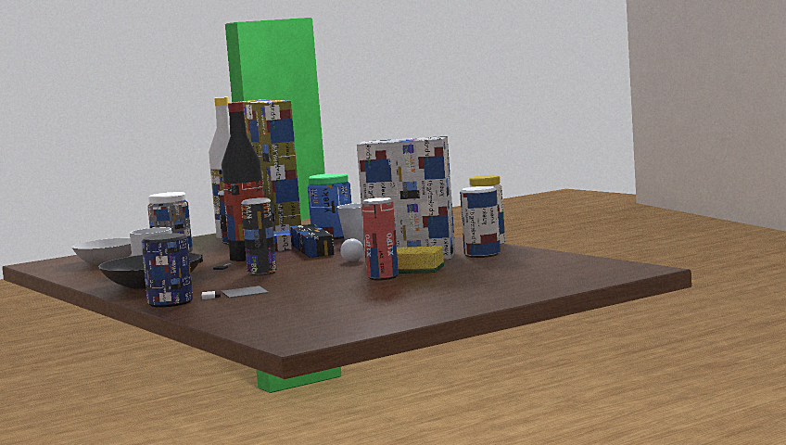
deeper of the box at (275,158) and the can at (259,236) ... The box.
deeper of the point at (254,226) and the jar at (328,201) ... The jar at (328,201).
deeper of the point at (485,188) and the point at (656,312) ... The point at (656,312).
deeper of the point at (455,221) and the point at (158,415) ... The point at (455,221).
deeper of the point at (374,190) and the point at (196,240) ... The point at (196,240).
